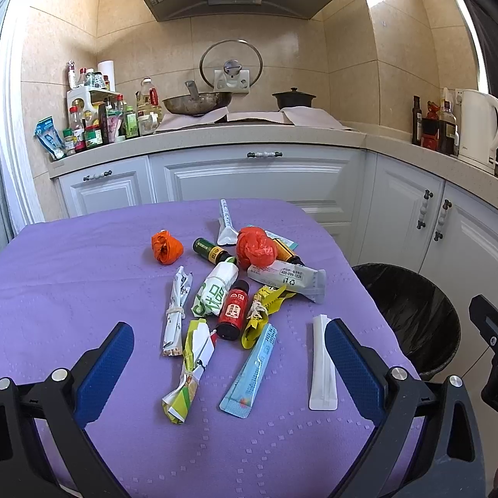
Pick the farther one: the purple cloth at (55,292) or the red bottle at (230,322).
the purple cloth

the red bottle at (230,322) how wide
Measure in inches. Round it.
1 inch

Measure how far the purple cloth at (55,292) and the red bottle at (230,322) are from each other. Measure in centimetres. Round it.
27 centimetres

